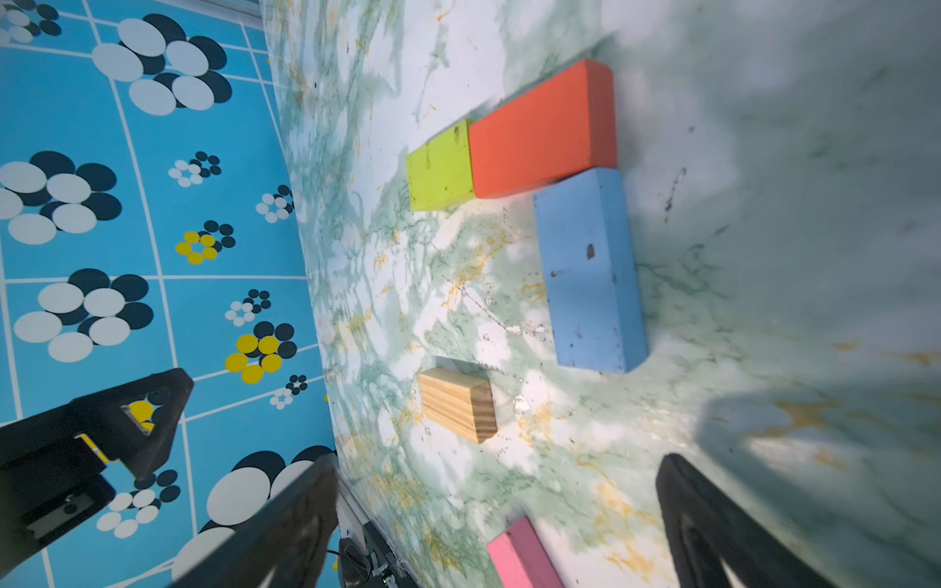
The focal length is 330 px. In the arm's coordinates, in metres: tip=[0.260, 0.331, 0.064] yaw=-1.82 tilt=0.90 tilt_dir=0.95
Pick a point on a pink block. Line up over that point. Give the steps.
Pink block: at (517, 554)
Going straight down, the gripper lands at: (594, 410)
Gap right in the image ≈ -0.030 m
Gap up in the image ≈ -0.080 m
Image right, in the arm's axes = (cos(yaw), sin(yaw)) = (cos(-1.82), sin(-1.82)) = (-0.247, -0.969)
Image up, in the arm's axes = (-sin(yaw), cos(yaw)) = (0.969, -0.247)
Move = gap right × image right + gap up × image up = -0.030 × (-0.247, -0.969) + (-0.080) × (0.969, -0.247) = (-0.070, 0.049) m
Goal = tip + move = (0.260, 0.331) + (-0.070, 0.049) = (0.190, 0.380) m
Distance to move = √((-0.070)² + 0.049²) = 0.085 m
Lined up before the move (within 0.02 m)? 0.085 ≥ 0.02, so no
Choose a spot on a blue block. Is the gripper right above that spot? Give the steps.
Blue block: at (583, 231)
Going straight down, the gripper lands at: (594, 410)
Gap right in the image ≈ 0.002 m
Gap up in the image ≈ 0.065 m
Image right, in the arm's axes = (cos(yaw), sin(yaw)) = (cos(-1.82), sin(-1.82)) = (-0.247, -0.969)
Image up, in the arm's axes = (-sin(yaw), cos(yaw)) = (0.969, -0.247)
Move = gap right × image right + gap up × image up = 0.002 × (-0.247, -0.969) + 0.065 × (0.969, -0.247) = (0.062, -0.018) m
Goal = tip + move = (0.260, 0.331) + (0.062, -0.018) = (0.322, 0.313) m
Distance to move = √(0.062² + (-0.018)²) = 0.065 m
Lined up (within 0.02 m)? 0.065 ≥ 0.02, so no
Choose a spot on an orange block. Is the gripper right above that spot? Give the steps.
Orange block: at (547, 137)
Going straight down, the gripper lands at: (594, 410)
Gap right in the image ≈ -0.013 m
Gap up in the image ≈ 0.094 m
Image right, in the arm's axes = (cos(yaw), sin(yaw)) = (cos(-1.82), sin(-1.82)) = (-0.247, -0.969)
Image up, in the arm's axes = (-sin(yaw), cos(yaw)) = (0.969, -0.247)
Move = gap right × image right + gap up × image up = -0.013 × (-0.247, -0.969) + 0.094 × (0.969, -0.247) = (0.094, -0.011) m
Goal = tip + move = (0.260, 0.331) + (0.094, -0.011) = (0.354, 0.320) m
Distance to move = √(0.094² + (-0.011)²) = 0.095 m
Lined up (within 0.02 m)? 0.095 ≥ 0.02, so no
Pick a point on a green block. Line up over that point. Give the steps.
Green block: at (439, 162)
Going straight down, the gripper lands at: (594, 410)
Gap right in the image ≈ -0.081 m
Gap up in the image ≈ 0.095 m
Image right, in the arm's axes = (cos(yaw), sin(yaw)) = (cos(-1.82), sin(-1.82)) = (-0.247, -0.969)
Image up, in the arm's axes = (-sin(yaw), cos(yaw)) = (0.969, -0.247)
Move = gap right × image right + gap up × image up = -0.081 × (-0.247, -0.969) + 0.095 × (0.969, -0.247) = (0.112, 0.055) m
Goal = tip + move = (0.260, 0.331) + (0.112, 0.055) = (0.372, 0.386) m
Distance to move = √(0.112² + 0.055²) = 0.125 m
Lined up before the move (within 0.02 m)? 0.125 ≥ 0.02, so no
